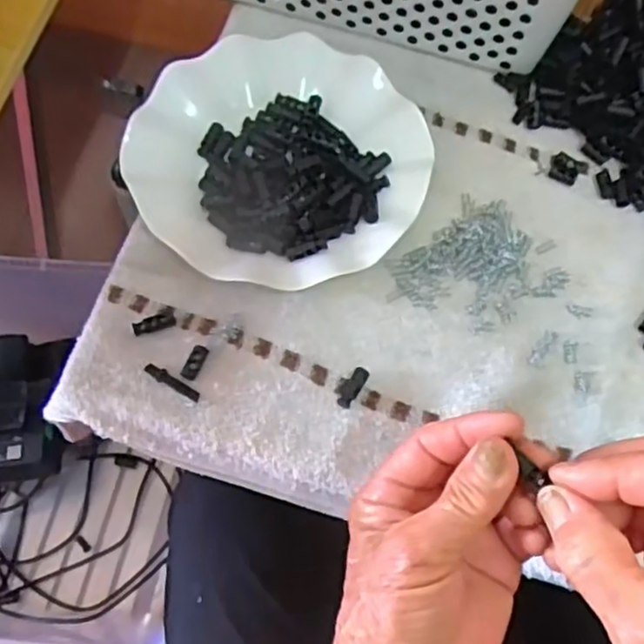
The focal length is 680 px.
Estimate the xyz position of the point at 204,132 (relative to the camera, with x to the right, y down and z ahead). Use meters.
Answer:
(-0.077, -0.123, 0.443)

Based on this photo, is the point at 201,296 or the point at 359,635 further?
the point at 201,296

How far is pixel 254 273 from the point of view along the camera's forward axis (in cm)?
40.1

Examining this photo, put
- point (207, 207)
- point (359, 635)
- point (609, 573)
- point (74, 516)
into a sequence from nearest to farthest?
point (609, 573), point (359, 635), point (207, 207), point (74, 516)

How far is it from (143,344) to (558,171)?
291 millimetres

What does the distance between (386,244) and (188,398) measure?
0.148 metres

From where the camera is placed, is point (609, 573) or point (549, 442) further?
point (549, 442)

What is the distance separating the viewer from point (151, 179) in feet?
1.367

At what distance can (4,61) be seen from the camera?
42.9 cm

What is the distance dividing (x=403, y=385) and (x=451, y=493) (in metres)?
0.126

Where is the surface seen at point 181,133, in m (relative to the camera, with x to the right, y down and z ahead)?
(-0.091, -0.121, 0.438)

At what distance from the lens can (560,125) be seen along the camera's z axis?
1.544 feet

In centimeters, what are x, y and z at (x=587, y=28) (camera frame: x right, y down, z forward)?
(18.2, -20.1, 46.5)

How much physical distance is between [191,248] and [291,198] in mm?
67

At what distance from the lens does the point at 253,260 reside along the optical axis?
405 millimetres

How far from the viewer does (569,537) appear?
25.1 centimetres

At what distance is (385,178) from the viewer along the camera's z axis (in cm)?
42.8

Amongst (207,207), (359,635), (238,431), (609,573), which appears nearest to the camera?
(609,573)

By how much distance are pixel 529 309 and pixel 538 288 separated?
0.052 ft

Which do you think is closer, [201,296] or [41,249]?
[201,296]

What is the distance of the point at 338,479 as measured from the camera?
0.374m

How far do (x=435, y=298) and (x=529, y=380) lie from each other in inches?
2.91

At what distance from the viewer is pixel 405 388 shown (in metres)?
0.396
